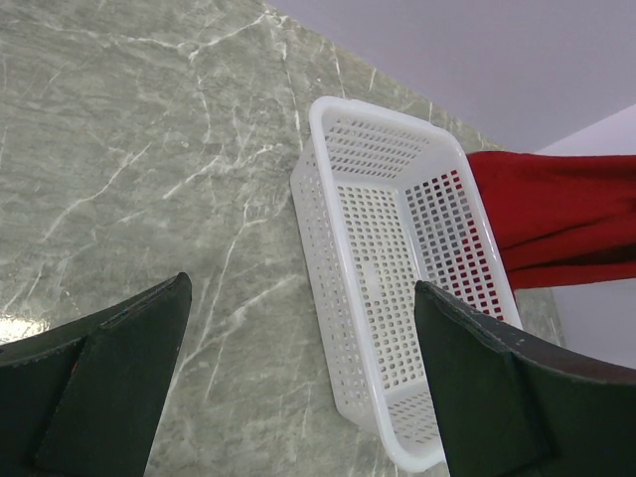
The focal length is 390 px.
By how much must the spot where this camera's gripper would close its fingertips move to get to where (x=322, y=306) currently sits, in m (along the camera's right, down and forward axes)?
(0.012, 0.050, 0.251)

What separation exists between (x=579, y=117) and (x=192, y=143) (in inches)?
32.24

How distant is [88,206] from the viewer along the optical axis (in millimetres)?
320

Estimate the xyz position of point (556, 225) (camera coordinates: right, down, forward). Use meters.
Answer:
(0.342, -0.023, 0.551)

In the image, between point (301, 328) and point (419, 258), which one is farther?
point (419, 258)

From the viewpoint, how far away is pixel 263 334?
379 mm

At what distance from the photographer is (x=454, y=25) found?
598 millimetres

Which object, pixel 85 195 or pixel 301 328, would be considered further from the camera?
pixel 301 328

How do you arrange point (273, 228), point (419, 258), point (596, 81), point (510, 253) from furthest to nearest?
point (596, 81) > point (510, 253) > point (419, 258) > point (273, 228)

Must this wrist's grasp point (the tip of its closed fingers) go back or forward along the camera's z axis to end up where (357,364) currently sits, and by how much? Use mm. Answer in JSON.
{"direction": "forward", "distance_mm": 191}

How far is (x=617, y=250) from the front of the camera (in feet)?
1.703

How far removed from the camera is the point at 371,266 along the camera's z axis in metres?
0.497

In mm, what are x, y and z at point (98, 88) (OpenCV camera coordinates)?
(-202, -141, 357)

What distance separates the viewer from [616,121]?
0.802 meters

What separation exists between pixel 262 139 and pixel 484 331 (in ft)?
1.326

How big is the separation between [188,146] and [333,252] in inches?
7.23

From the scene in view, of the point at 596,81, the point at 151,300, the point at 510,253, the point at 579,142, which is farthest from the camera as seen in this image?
the point at 579,142

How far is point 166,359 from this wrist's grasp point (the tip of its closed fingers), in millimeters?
53

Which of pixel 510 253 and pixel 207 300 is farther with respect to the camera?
pixel 510 253

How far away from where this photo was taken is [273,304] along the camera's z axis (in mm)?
396

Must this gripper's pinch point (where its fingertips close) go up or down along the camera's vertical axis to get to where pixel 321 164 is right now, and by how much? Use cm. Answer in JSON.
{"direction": "up", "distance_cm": 8.7}

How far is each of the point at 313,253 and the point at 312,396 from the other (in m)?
0.144

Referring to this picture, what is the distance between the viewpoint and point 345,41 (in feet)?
2.017

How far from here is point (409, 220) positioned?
0.562m

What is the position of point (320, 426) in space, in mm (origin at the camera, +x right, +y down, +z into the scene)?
(4, 184, 384)

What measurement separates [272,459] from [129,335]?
29.7 centimetres

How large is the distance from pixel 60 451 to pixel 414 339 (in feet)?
1.540
